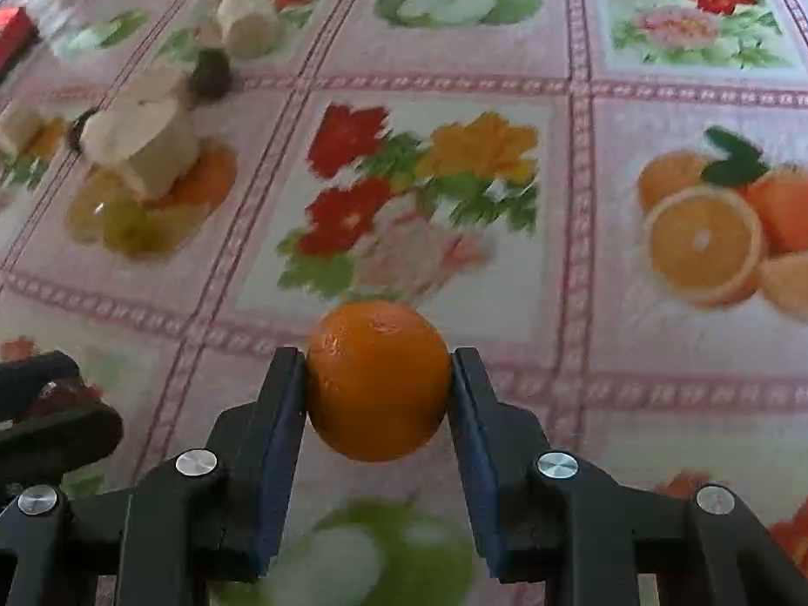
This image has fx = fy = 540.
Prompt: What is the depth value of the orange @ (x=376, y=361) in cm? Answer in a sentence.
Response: The camera sees the orange @ (x=376, y=361) at a depth of 10.2 centimetres.

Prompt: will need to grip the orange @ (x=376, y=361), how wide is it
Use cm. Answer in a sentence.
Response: Edge to edge, the orange @ (x=376, y=361) spans 2.9 centimetres.

